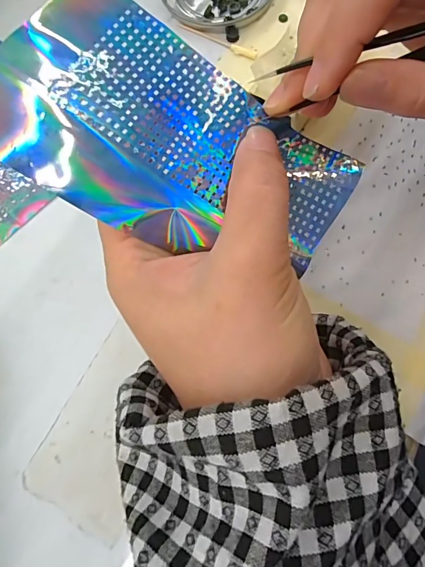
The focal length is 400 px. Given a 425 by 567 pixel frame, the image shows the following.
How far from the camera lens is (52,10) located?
0.394 ft

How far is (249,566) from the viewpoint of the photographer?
114 mm

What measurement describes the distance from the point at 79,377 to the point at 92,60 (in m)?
0.16

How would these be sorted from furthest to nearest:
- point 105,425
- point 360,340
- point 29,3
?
point 29,3
point 105,425
point 360,340

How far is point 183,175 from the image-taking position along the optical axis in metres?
0.13

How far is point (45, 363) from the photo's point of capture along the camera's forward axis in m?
0.23

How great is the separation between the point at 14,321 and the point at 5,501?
0.08m

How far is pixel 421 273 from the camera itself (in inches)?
8.02

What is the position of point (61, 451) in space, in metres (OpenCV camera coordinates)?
(-0.069, 0.073, 0.226)

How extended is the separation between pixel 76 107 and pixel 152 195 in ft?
0.12

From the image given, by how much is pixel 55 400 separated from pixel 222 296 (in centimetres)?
14.1

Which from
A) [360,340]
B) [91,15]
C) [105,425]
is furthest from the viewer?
[105,425]

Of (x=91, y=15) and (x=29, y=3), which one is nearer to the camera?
(x=91, y=15)

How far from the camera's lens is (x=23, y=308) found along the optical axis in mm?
233

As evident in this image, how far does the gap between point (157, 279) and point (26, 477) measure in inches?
5.54

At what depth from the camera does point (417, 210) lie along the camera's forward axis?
20.7cm

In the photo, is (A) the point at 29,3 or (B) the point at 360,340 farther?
(A) the point at 29,3

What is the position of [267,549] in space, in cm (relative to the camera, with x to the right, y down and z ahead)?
(1.5, 6.1, 11.2)

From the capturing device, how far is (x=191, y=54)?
135mm

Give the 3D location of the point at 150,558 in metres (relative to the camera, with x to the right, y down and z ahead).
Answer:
(-0.015, 0.071, 0.133)

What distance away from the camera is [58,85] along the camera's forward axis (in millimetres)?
120

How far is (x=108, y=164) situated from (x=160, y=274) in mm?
41

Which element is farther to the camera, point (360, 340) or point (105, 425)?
point (105, 425)
